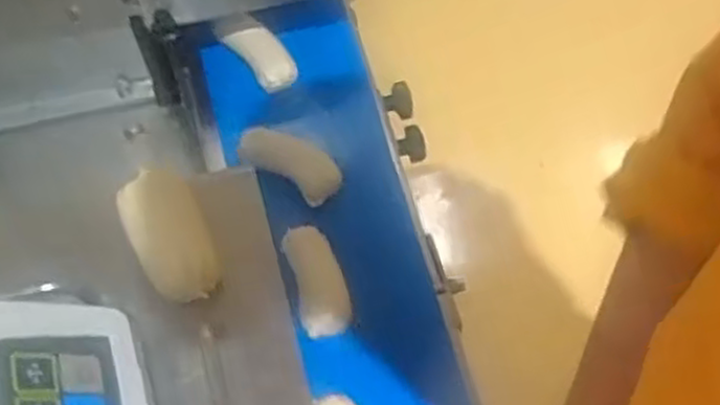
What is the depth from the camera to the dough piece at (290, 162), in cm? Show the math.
Opposite edges: (244, 131), (338, 191)
Physical size across the view ≈ 9.8 cm
Apparent size = sqrt((338 - 244)^2 + (191 - 131)^2) = 112 px
Focal length ≈ 790 px
Distance from the camera = focal length * physical size / apparent size = 790 * 9.8 / 112 = 69.1 cm
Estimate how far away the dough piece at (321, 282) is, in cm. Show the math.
Opposite edges: (305, 225), (331, 336)
Physical size across the view ≈ 9.6 cm
Apparent size = sqrt((331 - 305)^2 + (336 - 225)^2) = 114 px
Distance from the camera = focal length * physical size / apparent size = 790 * 9.6 / 114 = 66.5 cm
